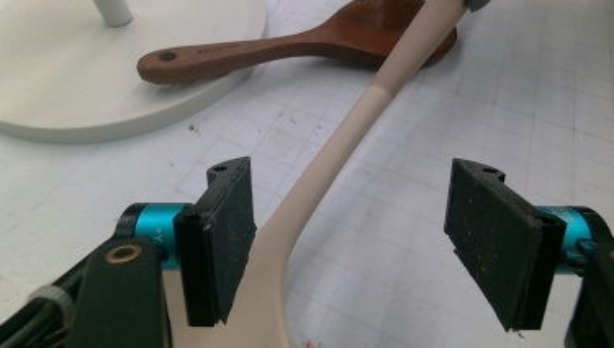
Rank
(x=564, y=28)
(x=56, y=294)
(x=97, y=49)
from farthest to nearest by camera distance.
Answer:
(x=564, y=28)
(x=97, y=49)
(x=56, y=294)

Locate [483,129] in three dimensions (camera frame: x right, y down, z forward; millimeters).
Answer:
(107, -27, 210)

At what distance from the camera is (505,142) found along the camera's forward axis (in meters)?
0.205

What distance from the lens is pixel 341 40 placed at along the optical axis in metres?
0.225

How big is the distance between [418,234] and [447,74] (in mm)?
125

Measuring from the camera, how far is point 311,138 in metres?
0.205

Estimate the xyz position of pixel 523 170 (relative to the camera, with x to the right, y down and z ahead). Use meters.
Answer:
(0.120, -0.002, 0.193)

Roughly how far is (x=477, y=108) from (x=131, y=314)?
0.222m

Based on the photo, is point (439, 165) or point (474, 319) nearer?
point (474, 319)

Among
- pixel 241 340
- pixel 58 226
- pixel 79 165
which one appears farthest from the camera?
pixel 79 165

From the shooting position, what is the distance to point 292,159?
0.646ft

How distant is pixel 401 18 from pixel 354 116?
0.120m

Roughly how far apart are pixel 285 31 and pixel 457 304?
0.213 m

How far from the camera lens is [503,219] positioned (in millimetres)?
77

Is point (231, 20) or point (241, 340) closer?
point (241, 340)

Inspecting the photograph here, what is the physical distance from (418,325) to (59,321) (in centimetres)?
13.0

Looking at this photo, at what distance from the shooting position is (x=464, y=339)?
0.145 meters

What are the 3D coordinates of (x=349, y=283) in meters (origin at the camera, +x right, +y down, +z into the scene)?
(0.019, 0.049, 0.158)

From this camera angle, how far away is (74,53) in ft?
0.762

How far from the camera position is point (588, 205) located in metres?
0.181

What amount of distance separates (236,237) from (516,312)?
64 mm

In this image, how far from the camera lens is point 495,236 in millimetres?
80
